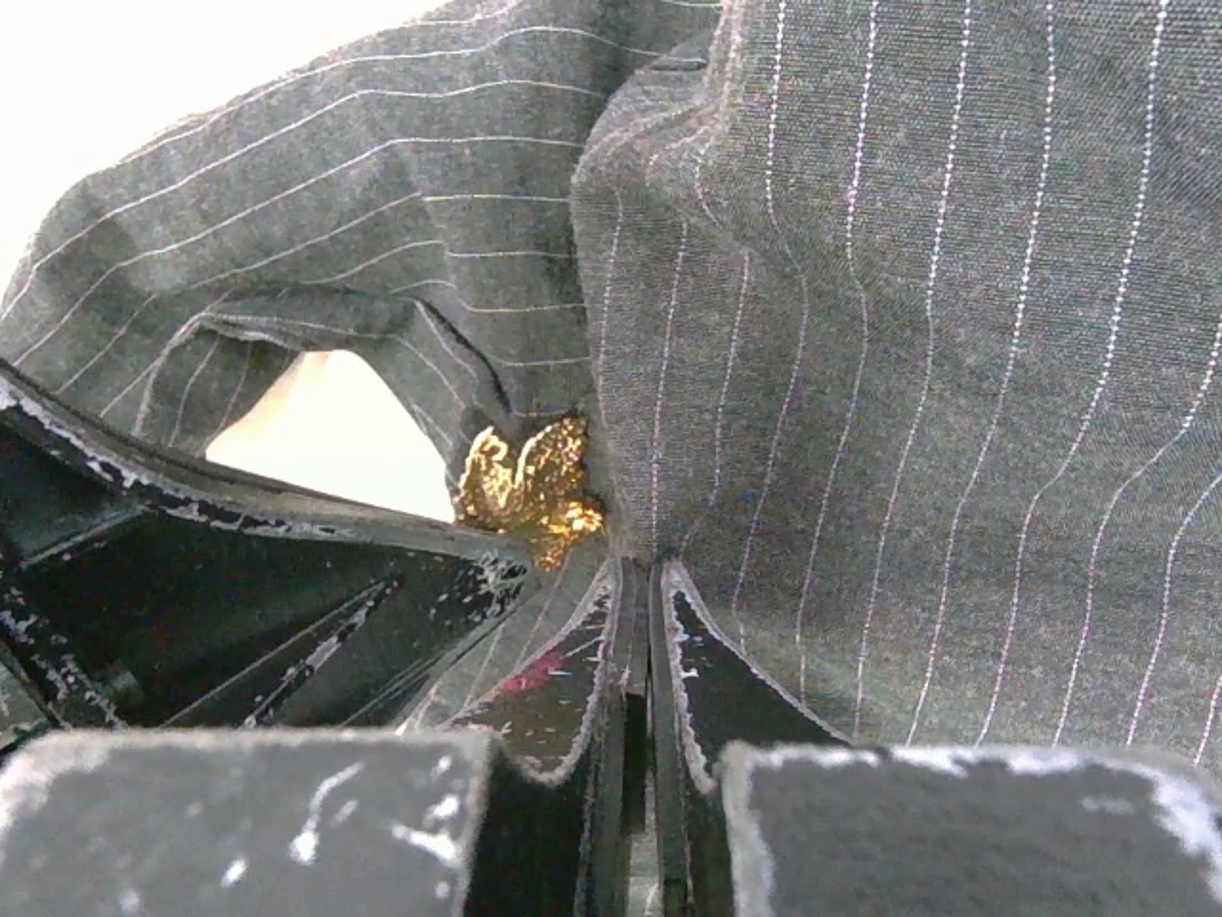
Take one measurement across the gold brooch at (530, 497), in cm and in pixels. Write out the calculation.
Real span: about 2.7 cm
Edges: (457, 508), (582, 490)
Span in pixels = sqrt((582 - 457)^2 + (508 - 490)^2) = 126 px
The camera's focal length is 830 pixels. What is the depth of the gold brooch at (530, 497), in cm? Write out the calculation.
Distance from the camera = focal length * real span / span in pixels = 830 * 2.7 / 126 = 17.8 cm
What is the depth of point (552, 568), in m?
0.185
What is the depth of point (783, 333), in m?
0.135
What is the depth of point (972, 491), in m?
0.134
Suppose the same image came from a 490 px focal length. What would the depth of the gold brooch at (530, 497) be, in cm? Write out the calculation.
Distance from the camera = focal length * real span / span in pixels = 490 * 2.7 / 126 = 10.5 cm
